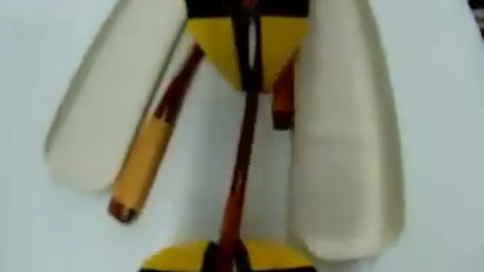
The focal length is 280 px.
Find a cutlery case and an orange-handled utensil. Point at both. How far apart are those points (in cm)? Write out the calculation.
Cutlery case: pixel (108, 90), depth ≈ 14.9 cm
Orange-handled utensil: pixel (144, 152), depth ≈ 13.0 cm
Offset across the image ≈ 4.4 cm
Depth offset = 14.9 − 13.0 = 1.9 cm
Straight-line distance = √(offset across the image² + depth offset²) = √(4.4² + 1.9²) = 4.8 cm
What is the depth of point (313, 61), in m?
0.153
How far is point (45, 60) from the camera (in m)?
0.161
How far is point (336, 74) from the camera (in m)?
0.149
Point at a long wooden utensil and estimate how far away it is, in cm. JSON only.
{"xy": [238, 163], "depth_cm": 12.9}
